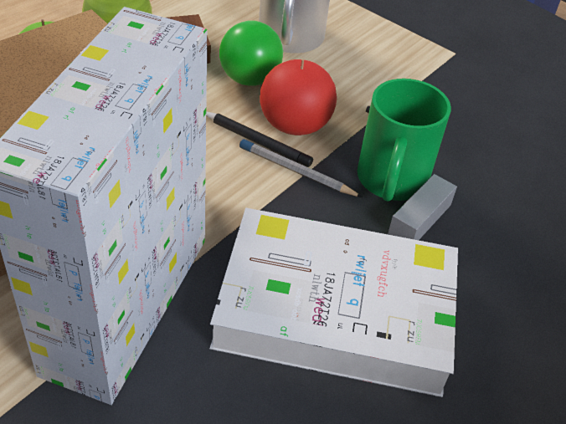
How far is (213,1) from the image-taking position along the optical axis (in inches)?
36.56

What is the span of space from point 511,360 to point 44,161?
1.288ft

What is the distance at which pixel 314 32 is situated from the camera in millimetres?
857

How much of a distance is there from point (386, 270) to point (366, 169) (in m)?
0.13

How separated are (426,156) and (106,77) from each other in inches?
12.76

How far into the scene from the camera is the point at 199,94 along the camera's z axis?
536 mm

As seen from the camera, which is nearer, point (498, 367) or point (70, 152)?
point (70, 152)

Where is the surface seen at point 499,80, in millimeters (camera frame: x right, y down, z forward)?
(240, -146, 864)

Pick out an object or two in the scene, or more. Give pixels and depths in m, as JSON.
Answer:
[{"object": "block", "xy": [423, 209], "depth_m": 0.680}, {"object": "mug", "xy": [402, 138], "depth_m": 0.664}, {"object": "pen", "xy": [261, 139], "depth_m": 0.750}, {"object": "ball", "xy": [250, 52], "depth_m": 0.772}]

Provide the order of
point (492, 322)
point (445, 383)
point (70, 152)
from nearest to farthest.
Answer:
point (70, 152) < point (445, 383) < point (492, 322)

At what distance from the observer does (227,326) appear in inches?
22.42

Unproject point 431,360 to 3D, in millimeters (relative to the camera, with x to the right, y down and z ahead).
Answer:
(108, 108, 564)

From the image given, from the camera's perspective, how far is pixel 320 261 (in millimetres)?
620

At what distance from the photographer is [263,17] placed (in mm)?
858

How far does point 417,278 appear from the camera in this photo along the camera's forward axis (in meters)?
0.61

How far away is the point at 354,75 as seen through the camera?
848 millimetres

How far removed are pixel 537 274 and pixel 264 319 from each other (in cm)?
25.4
